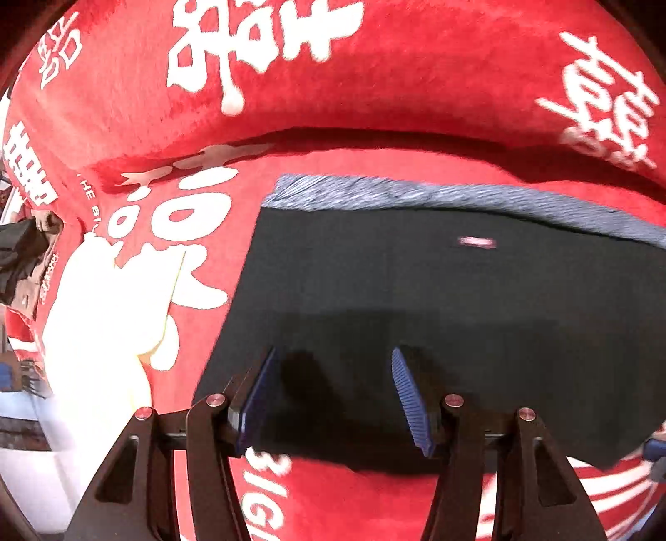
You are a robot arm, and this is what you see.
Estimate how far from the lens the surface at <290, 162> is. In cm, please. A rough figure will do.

~24 cm

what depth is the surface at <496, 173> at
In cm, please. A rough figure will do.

~19 cm

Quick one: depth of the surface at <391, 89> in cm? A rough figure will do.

~15 cm

